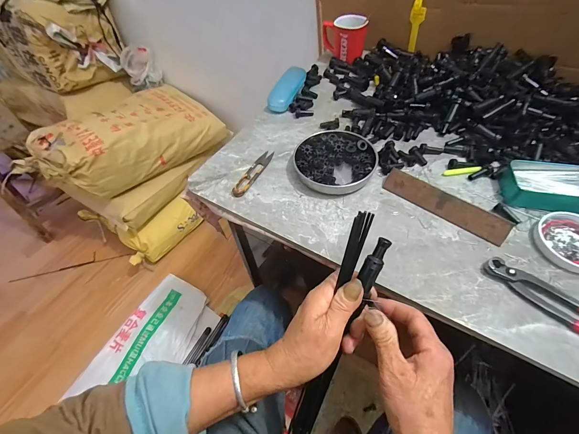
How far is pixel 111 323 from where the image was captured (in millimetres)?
1217

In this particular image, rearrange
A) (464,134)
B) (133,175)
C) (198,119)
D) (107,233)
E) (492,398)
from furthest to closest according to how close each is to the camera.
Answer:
1. (107,233)
2. (198,119)
3. (133,175)
4. (492,398)
5. (464,134)

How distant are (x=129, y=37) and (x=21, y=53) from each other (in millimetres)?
444

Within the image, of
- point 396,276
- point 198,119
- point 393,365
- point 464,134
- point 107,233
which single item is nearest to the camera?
point 393,365

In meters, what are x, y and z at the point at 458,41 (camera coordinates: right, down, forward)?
(0.390, -0.404, 0.661)

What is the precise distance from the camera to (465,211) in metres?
0.418

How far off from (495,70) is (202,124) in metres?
1.032

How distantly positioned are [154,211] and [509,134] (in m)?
1.187

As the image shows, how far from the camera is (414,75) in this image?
599 mm

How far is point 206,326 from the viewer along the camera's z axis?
3.690 feet

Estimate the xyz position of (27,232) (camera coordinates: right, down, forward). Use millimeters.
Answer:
(-1337, 77, 1467)

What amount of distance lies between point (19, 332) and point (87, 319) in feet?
0.827

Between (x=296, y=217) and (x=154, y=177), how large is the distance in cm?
92.3

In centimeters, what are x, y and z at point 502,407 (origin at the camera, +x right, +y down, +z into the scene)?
(61.7, 55.1, 83.0)

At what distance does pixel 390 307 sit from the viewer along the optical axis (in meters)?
0.295

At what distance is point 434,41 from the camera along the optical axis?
2.260 ft

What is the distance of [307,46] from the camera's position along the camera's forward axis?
1591 millimetres

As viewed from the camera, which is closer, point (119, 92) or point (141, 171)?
point (141, 171)

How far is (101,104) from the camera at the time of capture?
54.14 inches

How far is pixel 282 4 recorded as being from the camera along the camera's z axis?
148.7 centimetres

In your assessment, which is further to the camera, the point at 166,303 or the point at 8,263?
the point at 8,263

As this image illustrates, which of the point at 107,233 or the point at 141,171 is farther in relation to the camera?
the point at 107,233

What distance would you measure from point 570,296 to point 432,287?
0.511ft
